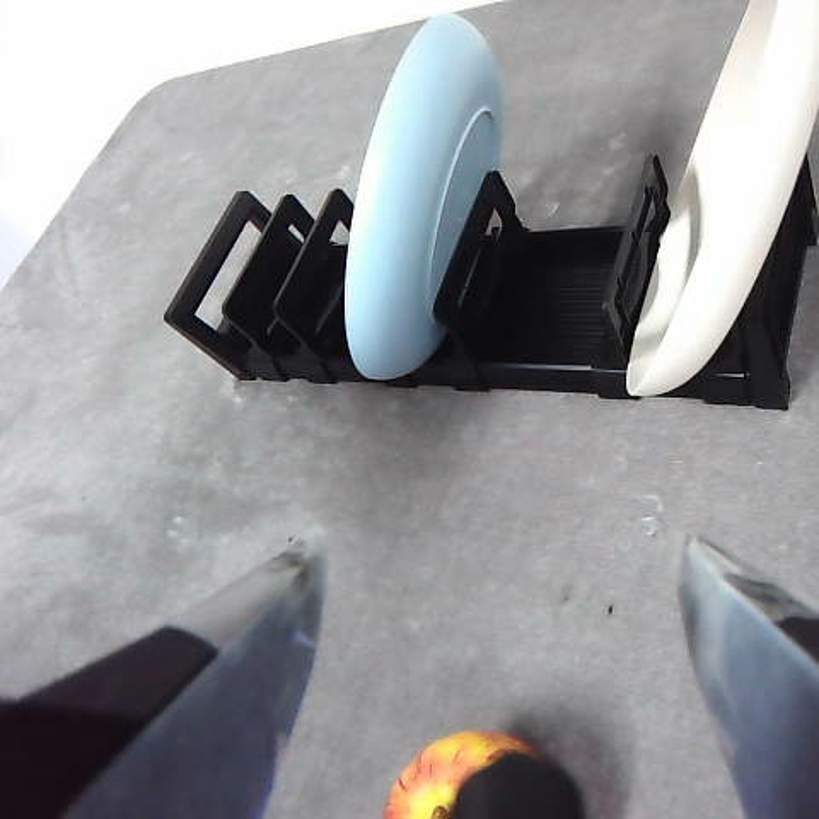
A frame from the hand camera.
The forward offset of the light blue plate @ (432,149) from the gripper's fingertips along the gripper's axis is 25 cm.
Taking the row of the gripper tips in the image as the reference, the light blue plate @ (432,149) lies above it.
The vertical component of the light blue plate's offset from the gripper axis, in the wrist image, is 6 cm up.
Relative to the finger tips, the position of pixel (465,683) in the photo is lower.
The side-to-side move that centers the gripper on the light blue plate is 3 cm to the left.
